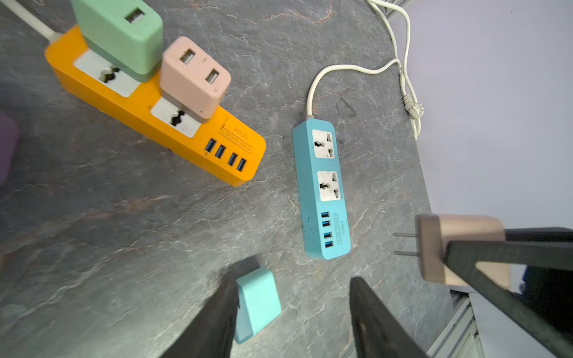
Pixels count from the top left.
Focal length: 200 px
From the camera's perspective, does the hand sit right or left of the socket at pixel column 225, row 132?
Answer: Right
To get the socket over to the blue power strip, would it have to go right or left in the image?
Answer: Right
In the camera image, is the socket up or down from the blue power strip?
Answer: Up
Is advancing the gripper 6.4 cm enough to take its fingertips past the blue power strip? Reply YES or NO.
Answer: NO
